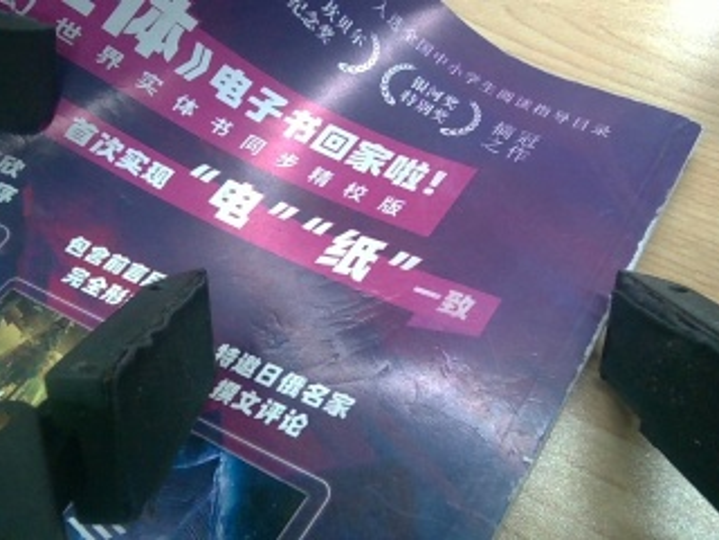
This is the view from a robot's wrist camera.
### what depth is the spot at pixel (39, 352) at
Tell me briefly.
4.2in from the camera.

### what depth is the spot at pixel (340, 84) at
Tell me briefly.
Roughly 5.4in.

### From the camera's point of view, is the spot at pixel (153, 379) or the spot at pixel (652, 111) farther away? Tell me briefly.
Looks like the spot at pixel (652, 111).

### which one closer to camera, the spot at pixel (10, 500) or the spot at pixel (490, 385)? Answer in a sentence.
That's the spot at pixel (10, 500).

### I need the actual distance from the spot at pixel (340, 84) to the spot at pixel (281, 516), not the on-screen one. Tell me briefly.
approx 4.3in

